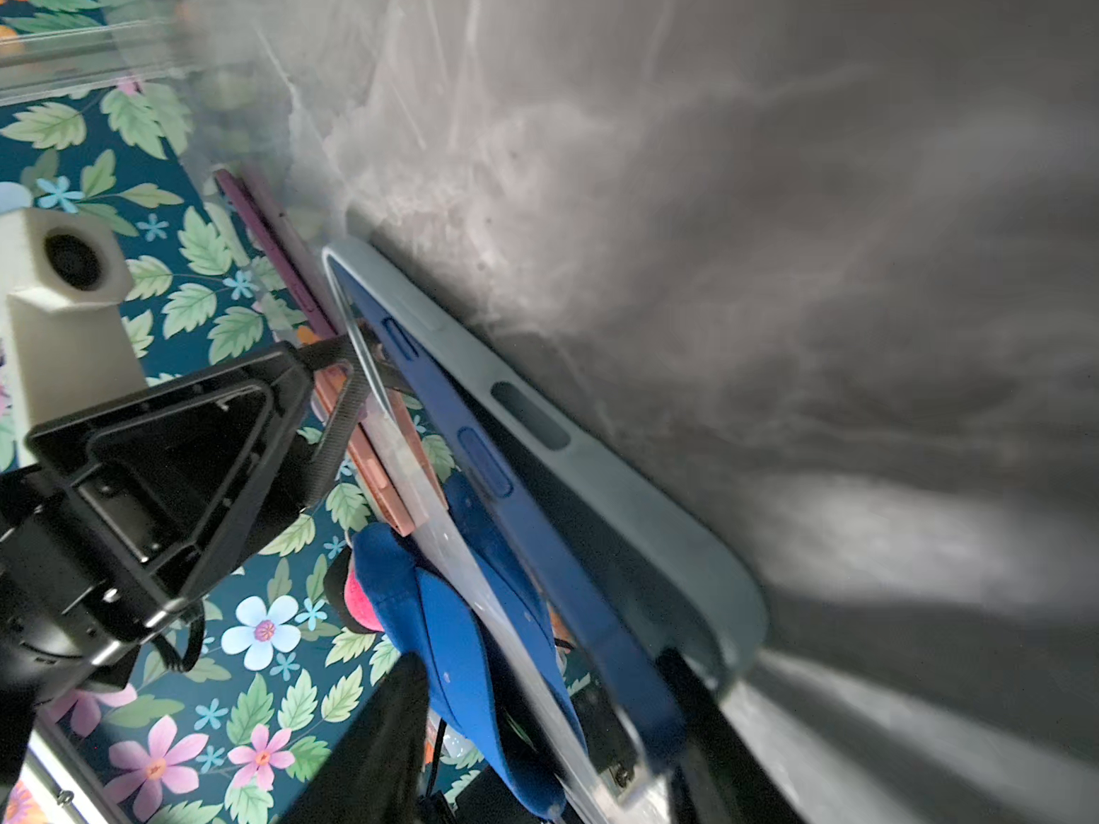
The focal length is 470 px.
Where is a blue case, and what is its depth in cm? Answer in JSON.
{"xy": [639, 693], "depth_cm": 6.4}
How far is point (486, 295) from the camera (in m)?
0.101
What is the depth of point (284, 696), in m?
0.628
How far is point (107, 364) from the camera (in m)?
0.188
